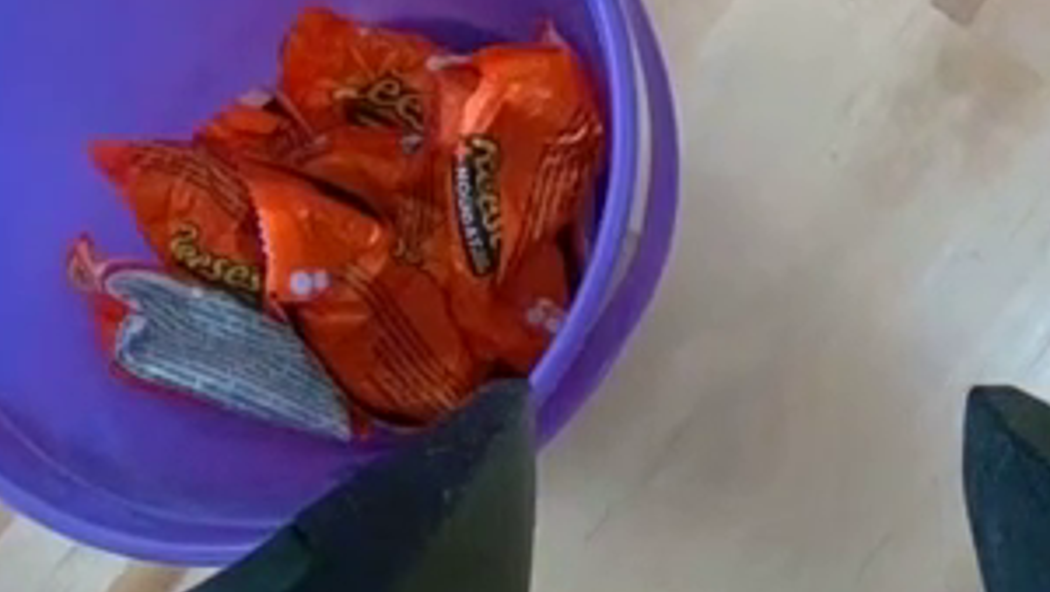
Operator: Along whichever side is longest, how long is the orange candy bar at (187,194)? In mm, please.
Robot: about 44 mm
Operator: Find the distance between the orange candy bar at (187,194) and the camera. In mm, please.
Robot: about 262 mm
